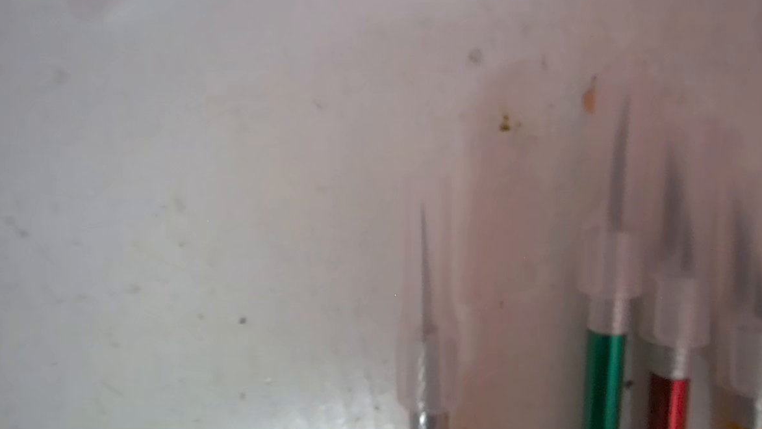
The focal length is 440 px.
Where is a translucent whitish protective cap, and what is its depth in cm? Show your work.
Pixel: (752, 238)
Endpoints: (753, 398), (755, 171)
Apparent size = sqrt((755 - 753)^2 + (398 - 171)^2) = 227 px
Real size ≈ 4.5 cm
Distance from the camera = focal length * real size / apparent size = 440 * 4.5 / 227 = 8.7 cm
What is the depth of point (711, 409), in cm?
9.9
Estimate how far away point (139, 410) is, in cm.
12.7
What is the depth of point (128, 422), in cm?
12.8
